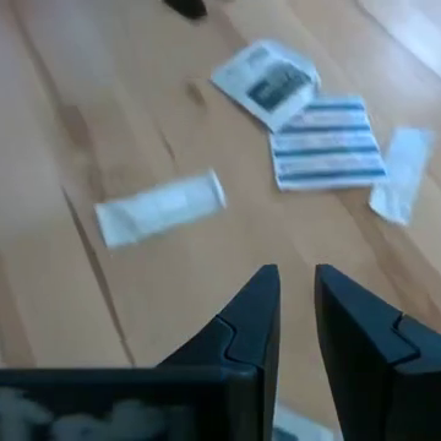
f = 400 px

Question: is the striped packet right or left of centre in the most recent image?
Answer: Right.

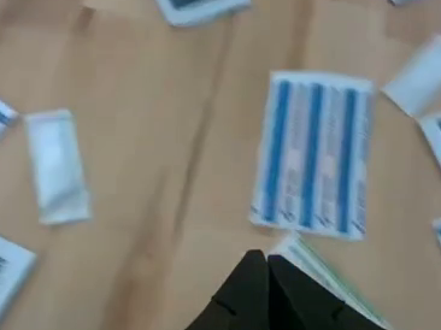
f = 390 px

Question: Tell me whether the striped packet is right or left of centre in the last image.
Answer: Right.

